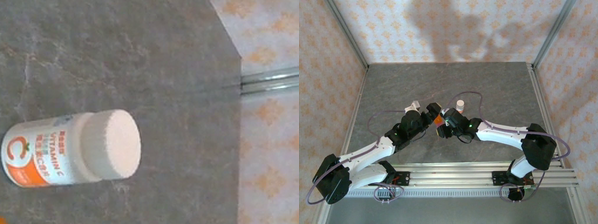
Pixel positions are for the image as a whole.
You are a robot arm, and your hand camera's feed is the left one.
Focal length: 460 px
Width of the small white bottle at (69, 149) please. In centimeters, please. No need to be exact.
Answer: 4 centimeters
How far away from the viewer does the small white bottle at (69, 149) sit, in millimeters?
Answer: 268 millimeters
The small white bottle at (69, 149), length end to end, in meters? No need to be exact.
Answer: 0.09 meters
